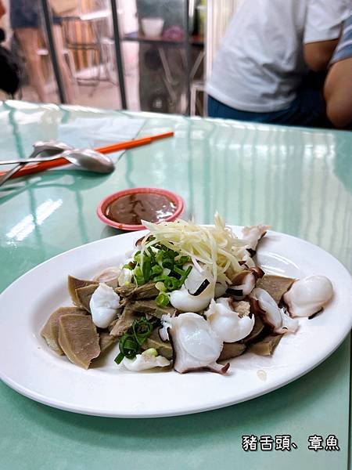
[INFO] nearest pick (the shredded ginger at (199, 244), the red sauce dish at (139, 207)): the shredded ginger
[INFO] deeper object, the surface at (3, 123) vs the surface at (310, 268): the surface at (3, 123)
[INFO] straight-line distance the shredded ginger at (199, 244) to the red sauce dish at (139, 207): 18.7cm
[INFO] depth at the surface at (255, 27): 108.3cm
[INFO] the surface at (231, 152) depth estimate: 91.5cm
[INFO] line length the surface at (231, 152) to the surface at (3, 123): 33.8cm
